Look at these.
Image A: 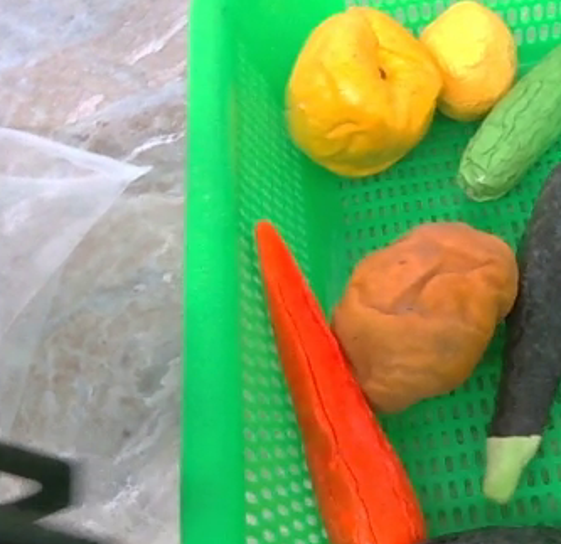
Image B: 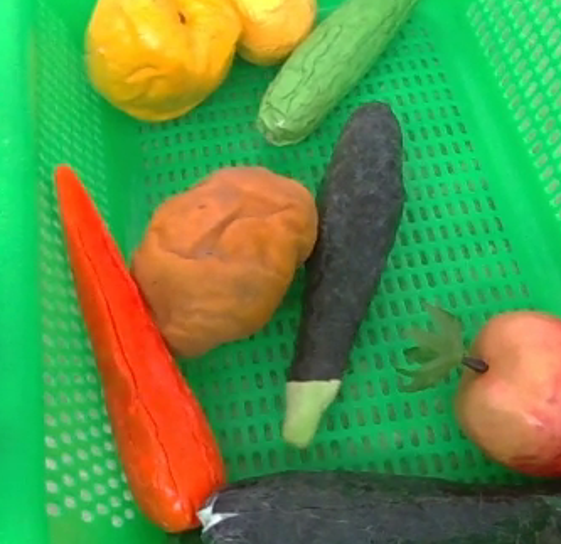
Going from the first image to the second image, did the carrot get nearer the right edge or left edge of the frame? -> Left edge.
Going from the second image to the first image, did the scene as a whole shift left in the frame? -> No.
